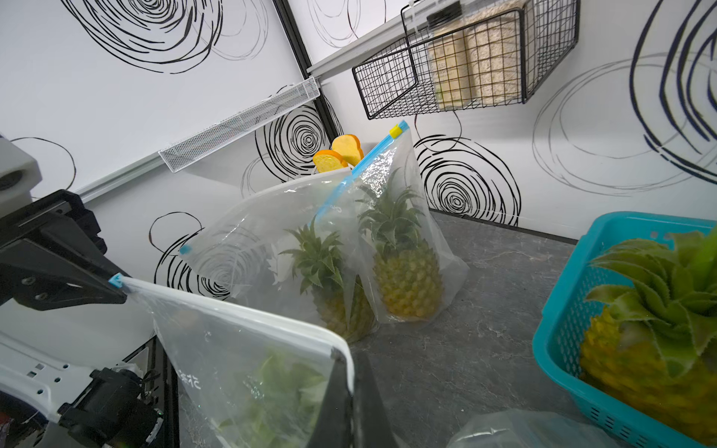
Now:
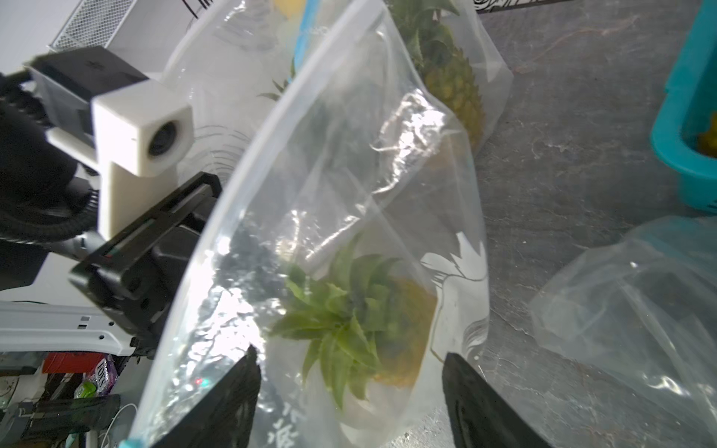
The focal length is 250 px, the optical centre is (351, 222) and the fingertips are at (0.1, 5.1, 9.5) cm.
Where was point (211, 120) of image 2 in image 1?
[250, 231]
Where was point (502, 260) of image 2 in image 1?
[442, 423]
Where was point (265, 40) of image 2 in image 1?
[303, 204]
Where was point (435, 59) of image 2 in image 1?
[406, 244]
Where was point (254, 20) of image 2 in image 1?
[300, 193]
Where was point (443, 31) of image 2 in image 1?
[411, 231]
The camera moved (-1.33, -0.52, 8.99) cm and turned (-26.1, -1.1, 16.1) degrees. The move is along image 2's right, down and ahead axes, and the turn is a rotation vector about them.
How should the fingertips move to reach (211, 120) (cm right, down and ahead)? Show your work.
Same point in image 1: (250, 231)
Lens distortion: small, but non-square pixels can throw off triangulation
Depth: about 23.9 cm
Right of the camera: about -13.4 cm
Down from the camera: about -9.1 cm
Offset = (right, down, depth) - fingertips = (-13.4, -9.1, 23.9) - (0.1, 5.1, 9.5) = (-13.5, -14.2, 14.4) cm
Between the fingers? no
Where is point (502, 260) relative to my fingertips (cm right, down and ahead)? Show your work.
Same point in image 1: (442, 423)
Lens distortion: small
With the camera's turn undone = (442, 423) rotated by (26.1, 1.1, -16.1) degrees = (459, 255)
Disparity in x = 459 - 502 = -43 px
Pixels from centre = 459 - 351 = 108 px
Depth = (focal length * move right - pixels from centre * move ahead) / disparity = (250 * (-1.33) - 108 * 8.99) / (-43) = (-332.5 - 970.92) / (-43) = -1303.42 / (-43) = 30.3 cm
Right of the camera: about 18.4 cm
Down from the camera: about 4.2 cm
Offset = (right, down, depth) - fingertips = (18.4, 4.2, 30.3) - (0.1, 5.1, 9.5) = (18.3, -0.9, 20.8) cm
Between the fingers? no
